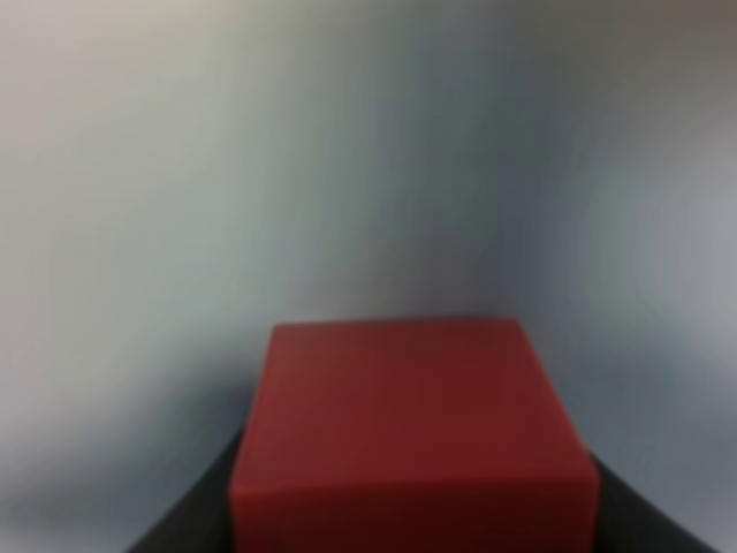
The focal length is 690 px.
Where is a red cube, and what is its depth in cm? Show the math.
Location: (409, 426)
Edge pixels: (244, 435), (577, 435)
Size in the image = 577 - 244 = 333 px
Physical size ≈ 4.7 cm
Distance from the camera = focal length × physical size / size in the image = 690 × 4.7 / 333 = 9.7 cm
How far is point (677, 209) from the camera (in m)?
0.12
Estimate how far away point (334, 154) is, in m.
0.11
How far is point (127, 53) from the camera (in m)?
0.10
